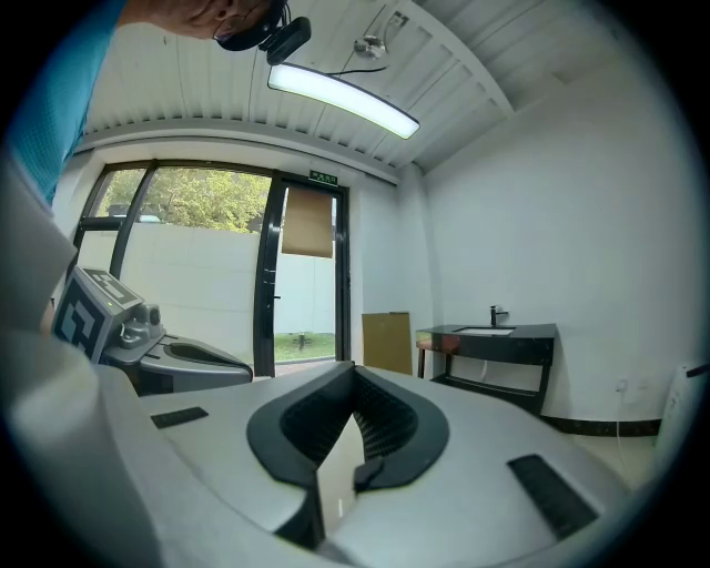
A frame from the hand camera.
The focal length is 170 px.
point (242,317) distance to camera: 1434mm.
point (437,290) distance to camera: 1694mm.
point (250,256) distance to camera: 1545mm.
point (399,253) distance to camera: 1987mm.
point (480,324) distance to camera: 1304mm.
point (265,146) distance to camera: 1401mm.
